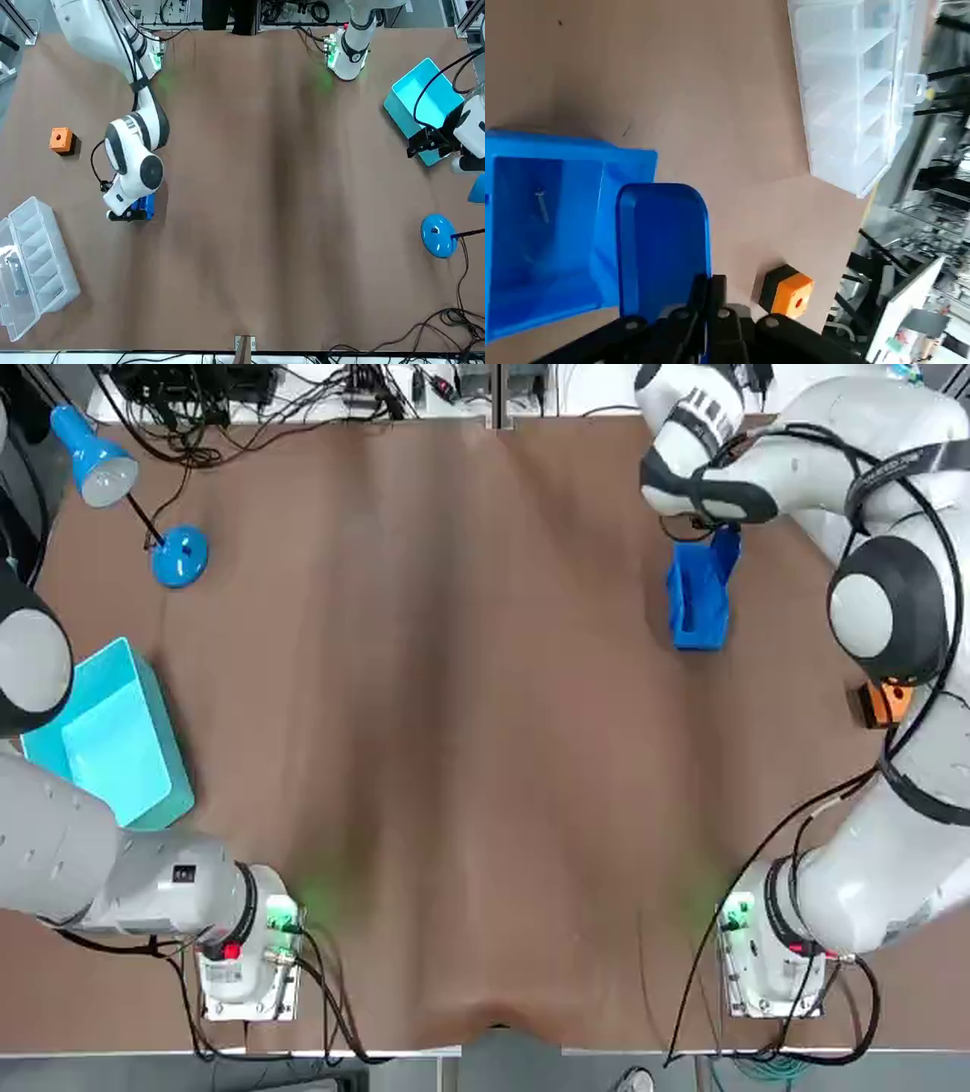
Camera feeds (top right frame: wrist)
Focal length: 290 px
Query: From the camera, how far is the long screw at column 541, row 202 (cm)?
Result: 25.7 cm
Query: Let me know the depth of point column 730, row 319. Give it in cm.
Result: 10.3 cm
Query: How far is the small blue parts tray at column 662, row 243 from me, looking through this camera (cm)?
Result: 15.9 cm
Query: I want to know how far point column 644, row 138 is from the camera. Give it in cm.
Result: 30.3 cm
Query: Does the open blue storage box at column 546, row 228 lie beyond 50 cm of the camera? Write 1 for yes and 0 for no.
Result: 0
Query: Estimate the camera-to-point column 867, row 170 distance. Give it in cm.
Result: 50.8 cm
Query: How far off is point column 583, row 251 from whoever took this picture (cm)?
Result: 29.8 cm
